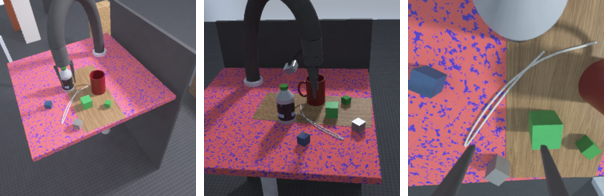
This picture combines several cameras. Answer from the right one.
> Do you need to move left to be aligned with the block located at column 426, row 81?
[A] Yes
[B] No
A
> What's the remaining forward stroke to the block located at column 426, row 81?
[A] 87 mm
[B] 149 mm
A
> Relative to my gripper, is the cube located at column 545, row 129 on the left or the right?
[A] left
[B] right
B
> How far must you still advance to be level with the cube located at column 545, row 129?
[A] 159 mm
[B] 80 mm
B
